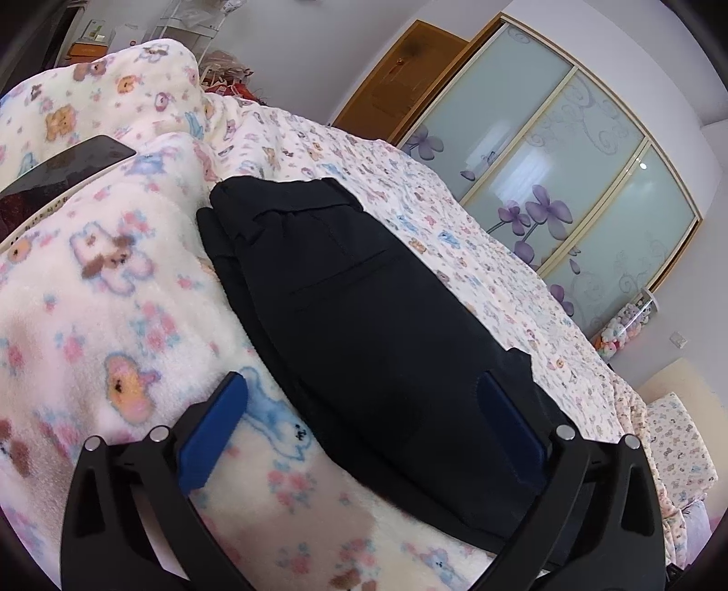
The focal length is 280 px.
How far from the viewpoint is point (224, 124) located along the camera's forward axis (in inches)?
10.58

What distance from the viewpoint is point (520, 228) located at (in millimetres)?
1869

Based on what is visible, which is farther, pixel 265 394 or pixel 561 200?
pixel 561 200

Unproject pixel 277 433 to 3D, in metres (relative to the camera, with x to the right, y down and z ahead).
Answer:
(-0.034, 0.055, 0.099)

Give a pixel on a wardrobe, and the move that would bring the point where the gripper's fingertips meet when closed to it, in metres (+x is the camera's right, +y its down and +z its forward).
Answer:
(568, 182), offset (1.563, -0.915, 1.437)

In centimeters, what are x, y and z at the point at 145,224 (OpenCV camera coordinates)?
(-10.2, -3.5, 9.9)

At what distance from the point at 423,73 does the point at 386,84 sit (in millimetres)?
433

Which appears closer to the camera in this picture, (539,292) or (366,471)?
(366,471)

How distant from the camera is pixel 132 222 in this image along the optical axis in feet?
0.304

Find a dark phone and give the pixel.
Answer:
(63, 170)

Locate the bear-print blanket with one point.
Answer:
(113,318)

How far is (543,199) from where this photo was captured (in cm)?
171.2

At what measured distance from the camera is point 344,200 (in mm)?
254

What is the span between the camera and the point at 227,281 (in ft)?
0.454

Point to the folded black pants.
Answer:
(364, 318)

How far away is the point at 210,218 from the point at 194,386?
0.374 feet

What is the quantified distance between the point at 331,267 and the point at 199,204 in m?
0.102

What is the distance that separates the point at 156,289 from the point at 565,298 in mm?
2451

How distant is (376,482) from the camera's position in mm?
106

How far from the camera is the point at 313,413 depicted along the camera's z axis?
4.64 inches

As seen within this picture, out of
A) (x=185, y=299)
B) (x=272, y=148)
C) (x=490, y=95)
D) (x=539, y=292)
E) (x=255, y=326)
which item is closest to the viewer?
(x=185, y=299)
